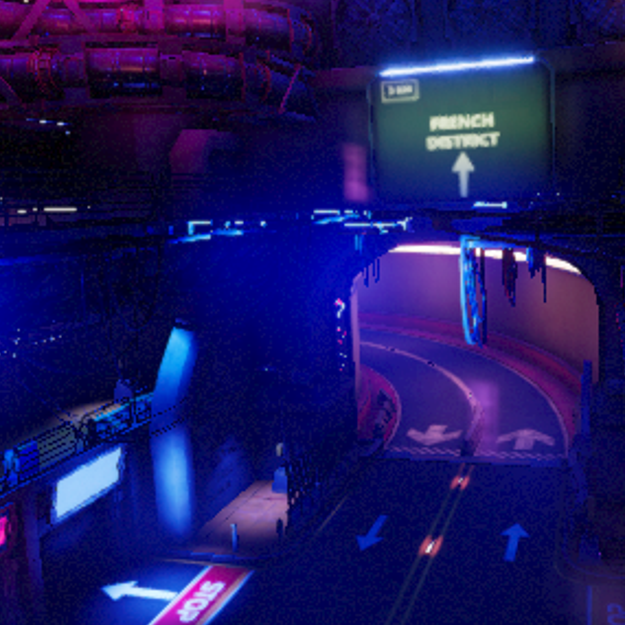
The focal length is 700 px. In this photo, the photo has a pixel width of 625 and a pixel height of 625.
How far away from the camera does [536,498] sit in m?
29.9

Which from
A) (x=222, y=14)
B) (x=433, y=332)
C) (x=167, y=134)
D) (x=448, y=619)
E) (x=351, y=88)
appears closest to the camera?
(x=448, y=619)

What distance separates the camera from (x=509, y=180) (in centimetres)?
2745

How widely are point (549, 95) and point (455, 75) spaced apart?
3.91 m

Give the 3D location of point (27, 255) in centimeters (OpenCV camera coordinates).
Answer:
(-459, -99, 1236)

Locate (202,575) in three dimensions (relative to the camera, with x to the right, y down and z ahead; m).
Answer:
(-3.74, 9.45, 26.78)

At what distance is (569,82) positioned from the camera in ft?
86.9

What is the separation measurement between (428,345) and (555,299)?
52.7 ft

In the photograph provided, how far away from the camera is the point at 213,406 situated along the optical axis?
102 ft

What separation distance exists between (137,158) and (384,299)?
42914 mm

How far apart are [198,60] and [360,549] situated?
61.3 ft

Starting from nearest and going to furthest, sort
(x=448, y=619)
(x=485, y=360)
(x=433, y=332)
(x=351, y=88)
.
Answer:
(x=448, y=619)
(x=351, y=88)
(x=485, y=360)
(x=433, y=332)

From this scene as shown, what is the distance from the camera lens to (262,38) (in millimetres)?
28556

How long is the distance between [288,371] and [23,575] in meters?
13.5

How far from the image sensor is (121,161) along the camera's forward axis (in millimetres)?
33117

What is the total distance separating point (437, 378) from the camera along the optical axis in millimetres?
50763

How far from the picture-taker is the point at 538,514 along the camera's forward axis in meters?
28.5

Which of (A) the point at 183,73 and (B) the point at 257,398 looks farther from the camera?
(B) the point at 257,398

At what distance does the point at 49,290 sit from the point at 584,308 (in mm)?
34275

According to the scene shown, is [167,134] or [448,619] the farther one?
[167,134]

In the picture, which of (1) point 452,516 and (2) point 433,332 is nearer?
(1) point 452,516

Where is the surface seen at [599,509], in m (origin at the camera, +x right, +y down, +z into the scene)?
(11.88, 8.06, 27.82)

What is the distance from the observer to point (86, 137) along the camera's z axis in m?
33.6
